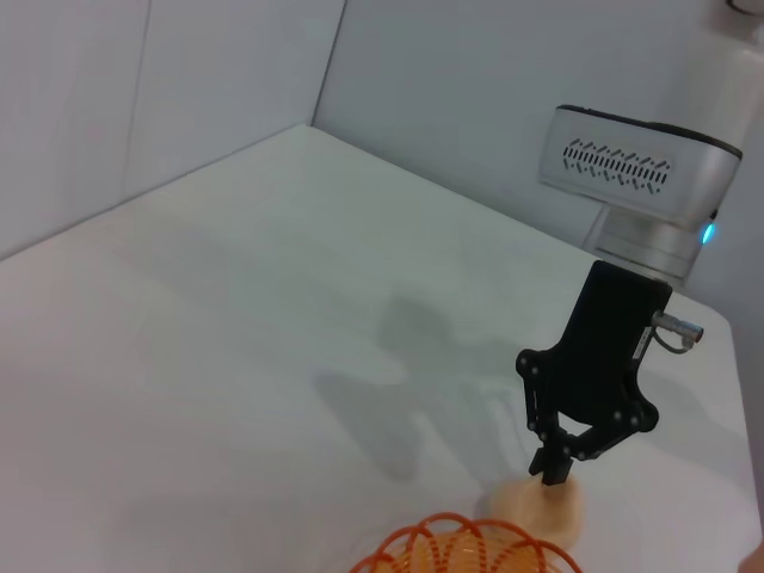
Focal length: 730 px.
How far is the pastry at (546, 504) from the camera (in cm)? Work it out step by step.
Real size ≈ 5.5 cm
Opposite edges: (501, 485), (582, 519)
Apparent size = sqrt((582 - 501)^2 + (519 - 485)^2) = 88 px
Depth = focal length * real size / apparent size = 730 * 5.5 / 88 = 45.6 cm
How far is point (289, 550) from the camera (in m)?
0.406
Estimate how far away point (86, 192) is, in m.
0.583
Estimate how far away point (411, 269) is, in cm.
71.4
